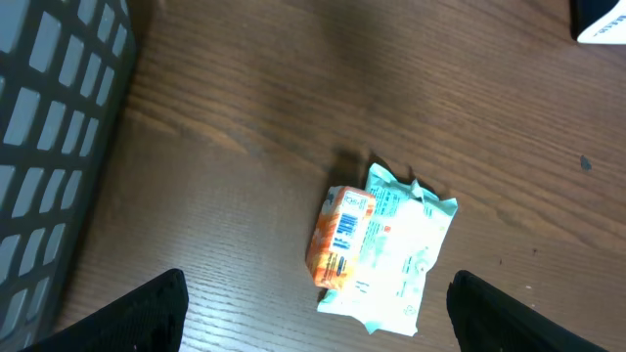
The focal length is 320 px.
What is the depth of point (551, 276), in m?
0.307
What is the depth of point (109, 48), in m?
0.203
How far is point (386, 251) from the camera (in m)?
0.259
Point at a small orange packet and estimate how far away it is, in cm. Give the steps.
Position in the image: (348, 206)
Edges: (323, 286), (354, 188)
Size in pixels = √((354 - 323)² + (286 - 188)²) = 103 px
Real size ≈ 7.4 cm
Distance from the camera = focal length × real size / size in pixels = 320 × 7.4 / 103 = 23.0 cm
